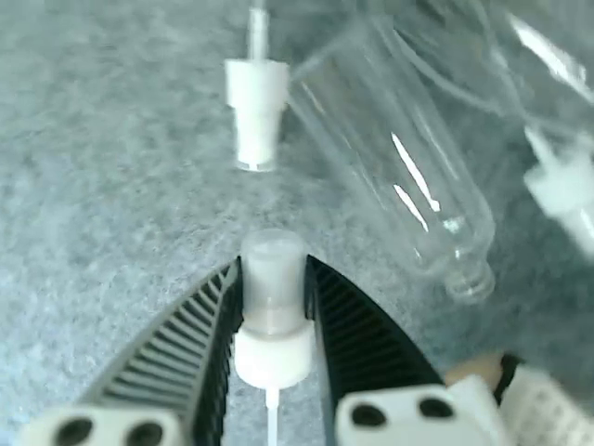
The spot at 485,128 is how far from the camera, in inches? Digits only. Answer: 6.8
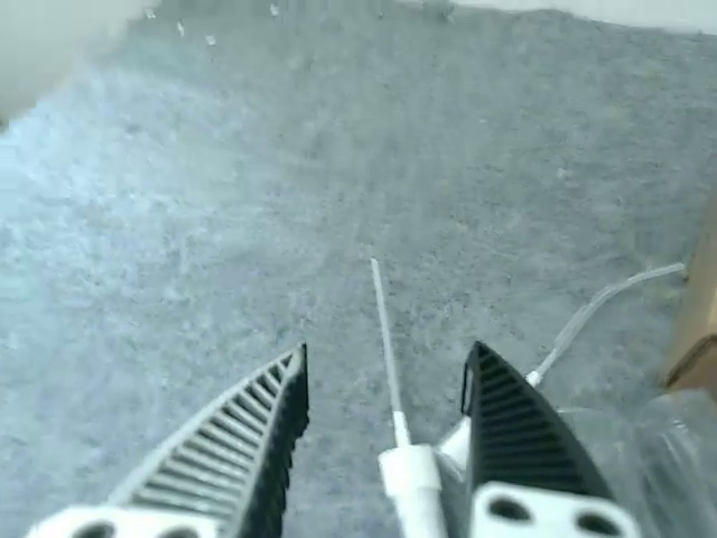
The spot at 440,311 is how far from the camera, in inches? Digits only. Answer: 9.8
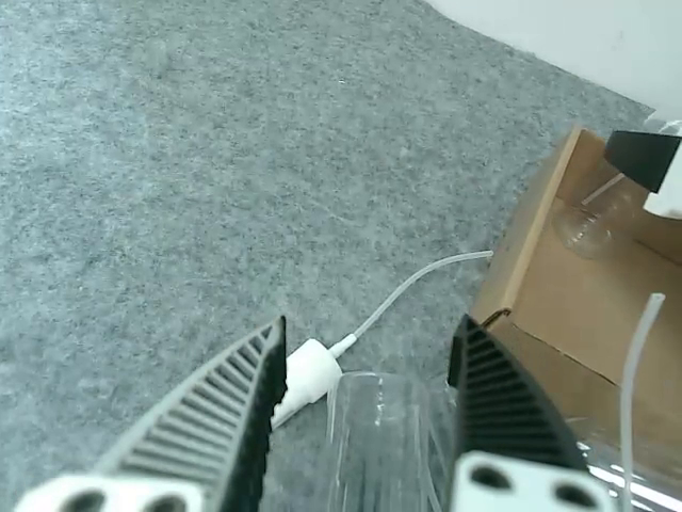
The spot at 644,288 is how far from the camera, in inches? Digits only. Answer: 10.5
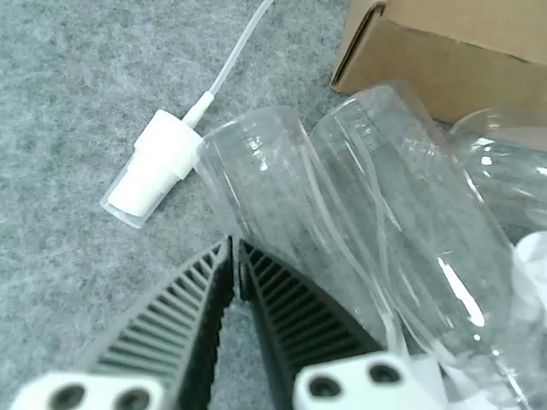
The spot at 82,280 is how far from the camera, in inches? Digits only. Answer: 6.0
